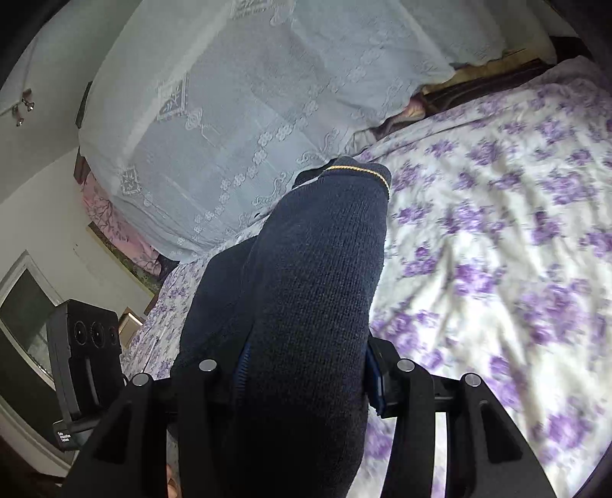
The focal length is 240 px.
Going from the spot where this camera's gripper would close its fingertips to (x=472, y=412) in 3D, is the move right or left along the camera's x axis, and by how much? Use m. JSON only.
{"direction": "right", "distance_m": 0.051}

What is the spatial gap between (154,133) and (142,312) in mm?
1356

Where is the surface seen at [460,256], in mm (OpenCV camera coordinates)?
(157, -5, 206)

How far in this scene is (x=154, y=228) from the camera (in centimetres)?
95.8

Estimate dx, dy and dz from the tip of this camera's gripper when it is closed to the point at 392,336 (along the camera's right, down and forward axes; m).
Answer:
(0.077, 0.032, 0.069)

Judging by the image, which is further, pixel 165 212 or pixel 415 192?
pixel 165 212

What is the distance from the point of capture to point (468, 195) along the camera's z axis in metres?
0.258

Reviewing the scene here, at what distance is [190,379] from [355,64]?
639mm

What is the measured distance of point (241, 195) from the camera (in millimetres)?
779

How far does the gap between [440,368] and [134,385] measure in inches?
7.46

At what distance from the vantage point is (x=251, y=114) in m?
0.589

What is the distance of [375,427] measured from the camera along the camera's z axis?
143 mm

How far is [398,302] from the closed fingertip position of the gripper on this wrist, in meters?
0.130

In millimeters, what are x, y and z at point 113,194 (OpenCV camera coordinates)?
(-959, -329, 836)

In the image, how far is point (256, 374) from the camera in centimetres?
7.8

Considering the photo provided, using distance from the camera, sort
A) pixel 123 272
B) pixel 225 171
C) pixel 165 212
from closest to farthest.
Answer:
pixel 225 171
pixel 165 212
pixel 123 272

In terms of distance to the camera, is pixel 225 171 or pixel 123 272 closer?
pixel 225 171

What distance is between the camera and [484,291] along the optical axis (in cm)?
16.2

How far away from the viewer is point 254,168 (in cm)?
70.2

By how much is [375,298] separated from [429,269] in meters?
0.067

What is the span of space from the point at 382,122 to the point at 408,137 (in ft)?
0.491

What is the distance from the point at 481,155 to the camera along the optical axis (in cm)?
27.3

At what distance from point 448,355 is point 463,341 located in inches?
0.65

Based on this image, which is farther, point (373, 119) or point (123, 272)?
point (123, 272)

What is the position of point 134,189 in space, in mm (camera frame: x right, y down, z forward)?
(-769, -318, 805)

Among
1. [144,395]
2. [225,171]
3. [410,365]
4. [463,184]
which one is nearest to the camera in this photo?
[144,395]

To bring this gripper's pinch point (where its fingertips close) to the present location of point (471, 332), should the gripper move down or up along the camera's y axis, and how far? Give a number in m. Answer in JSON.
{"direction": "down", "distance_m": 0.020}
